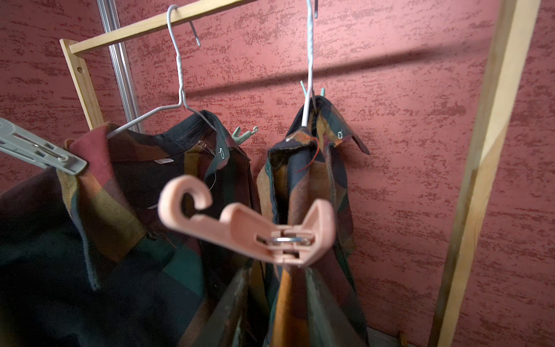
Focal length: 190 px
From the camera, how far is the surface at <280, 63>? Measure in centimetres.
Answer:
39.0
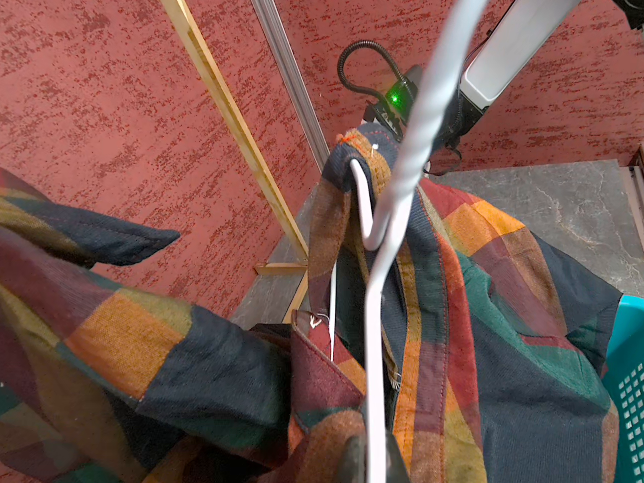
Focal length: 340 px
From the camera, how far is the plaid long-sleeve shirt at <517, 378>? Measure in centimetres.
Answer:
19.0
